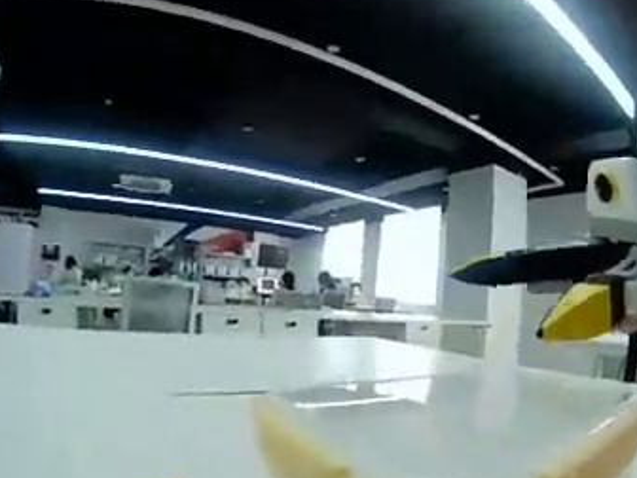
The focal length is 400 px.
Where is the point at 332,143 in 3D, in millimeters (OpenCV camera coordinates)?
(135, -1141, 4704)

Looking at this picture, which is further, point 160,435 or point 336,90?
point 336,90

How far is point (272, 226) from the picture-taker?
6.49 meters

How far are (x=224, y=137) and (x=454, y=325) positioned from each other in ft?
10.89

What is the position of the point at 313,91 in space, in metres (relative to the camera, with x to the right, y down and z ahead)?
(-0.100, -1.405, 3.677)

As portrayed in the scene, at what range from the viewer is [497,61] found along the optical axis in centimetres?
285.7

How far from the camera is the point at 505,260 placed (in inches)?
11.85

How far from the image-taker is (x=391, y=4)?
2466 mm

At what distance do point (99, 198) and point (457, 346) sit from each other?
5.89m

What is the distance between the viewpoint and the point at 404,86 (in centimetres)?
338.3

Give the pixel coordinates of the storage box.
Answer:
(454, 458)

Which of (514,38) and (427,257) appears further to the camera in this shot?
(427,257)

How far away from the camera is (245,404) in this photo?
43.6cm

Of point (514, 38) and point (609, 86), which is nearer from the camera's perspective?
point (609, 86)

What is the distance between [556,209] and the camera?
4.75 meters

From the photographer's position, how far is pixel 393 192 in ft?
19.30

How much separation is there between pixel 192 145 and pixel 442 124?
294.1cm

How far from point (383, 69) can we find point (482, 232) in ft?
7.71
